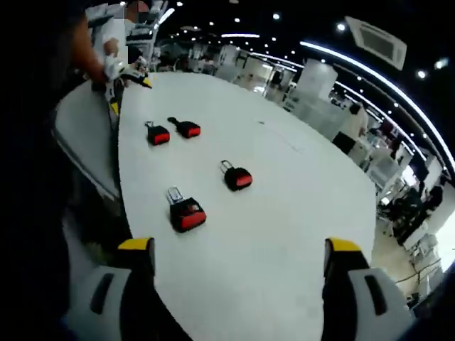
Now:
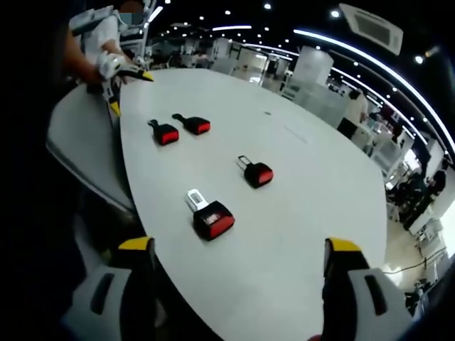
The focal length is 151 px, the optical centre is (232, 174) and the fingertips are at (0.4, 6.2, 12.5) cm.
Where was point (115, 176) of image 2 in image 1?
[109, 170]
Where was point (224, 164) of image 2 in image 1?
[208, 167]
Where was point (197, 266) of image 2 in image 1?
[172, 257]
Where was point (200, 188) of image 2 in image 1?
[181, 187]
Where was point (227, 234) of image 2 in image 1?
[199, 229]
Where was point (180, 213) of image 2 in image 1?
[160, 207]
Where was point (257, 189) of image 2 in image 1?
[236, 192]
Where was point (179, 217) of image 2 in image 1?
[158, 210]
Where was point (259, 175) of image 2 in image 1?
[237, 178]
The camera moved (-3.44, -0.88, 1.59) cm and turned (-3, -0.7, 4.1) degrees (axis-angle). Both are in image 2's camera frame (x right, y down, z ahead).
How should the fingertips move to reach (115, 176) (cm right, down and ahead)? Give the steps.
Same point in image 1: (109, 170)
Lens distortion: too large to triangulate
Depth by eye: about 22.8 cm
Right of the camera: about -22.8 cm
Down from the camera: about 0.4 cm
Offset = (right, down, depth) - fingertips = (-22.8, 0.4, 22.8) - (0.4, 6.2, 12.5) = (-23.2, -5.8, 10.3) cm
Between the fingers? no
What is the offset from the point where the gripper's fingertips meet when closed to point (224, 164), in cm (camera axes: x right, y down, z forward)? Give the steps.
Same point in image 1: (208, 167)
Lens distortion: small
With the camera's turn undone = (208, 167) rotated by (3, 0.7, -4.1) degrees = (209, 161)
Disparity in x = 209 - 224 = -15 px
Pixels from centre = 209 - 232 = -23 px
Depth = (focal length * move right - pixels from centre * move ahead) / disparity = (151 * (-3.44) - (-23) * 1.59) / (-15) = (-519.44 - (-36.57)) / (-15) = -482.87 / (-15) = 32.2 cm
Right of the camera = (x - centre x) * depth / focal length = (224 - 232) * 32.2 / 151 = -1.7 cm
Down from the camera = (y - centre y) * depth / focal length = (164 - 174) * 32.2 / 151 = -2.1 cm
Offset = (right, down, depth) - fingertips = (-1.7, -2.1, 32.2) - (0.4, 6.2, 12.5) = (-2.1, -8.3, 19.7) cm
Between the fingers? no
